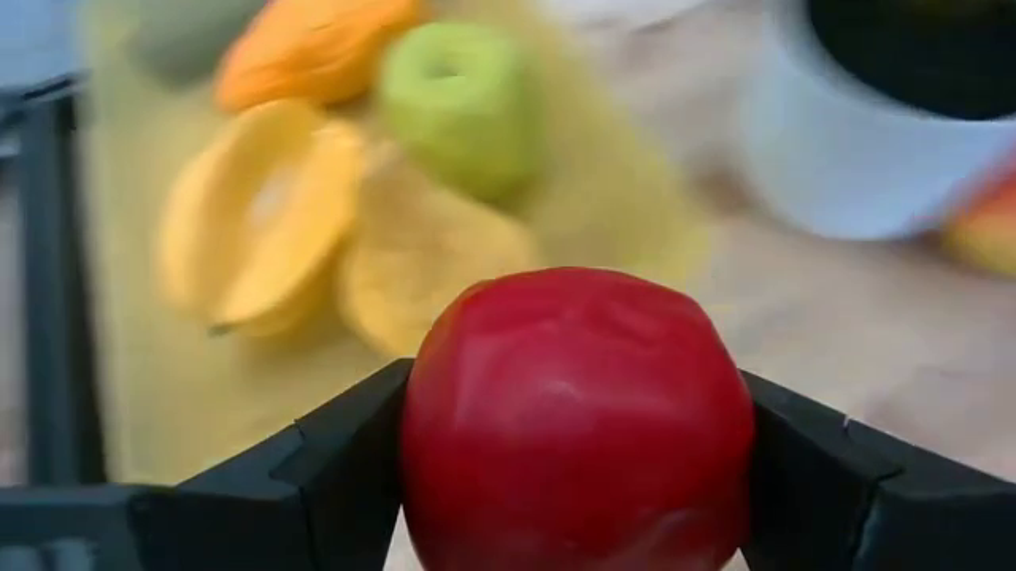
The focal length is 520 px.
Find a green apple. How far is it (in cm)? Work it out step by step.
Position in the image: (461, 97)
Endpoints: (384, 120), (537, 101)
Size in the image = √((537 − 384)² + (120 − 101)²) = 154 px
Physical size ≈ 6.2 cm
Distance from the camera = focal length × physical size ÷ size in the image = 520 × 6.2 ÷ 154 = 20.9 cm
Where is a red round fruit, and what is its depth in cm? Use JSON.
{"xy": [580, 419], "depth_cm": 6.8}
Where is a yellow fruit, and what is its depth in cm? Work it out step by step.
Position in the image: (245, 254)
Endpoints: (206, 324), (309, 106)
Size in the image = √((309 − 206)² + (324 − 106)²) = 241 px
Physical size ≈ 10.1 cm
Distance from the camera = focal length × physical size ÷ size in the image = 520 × 10.1 ÷ 241 = 21.8 cm
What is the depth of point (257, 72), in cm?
24.7
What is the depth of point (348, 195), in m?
0.201
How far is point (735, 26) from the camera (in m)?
0.296
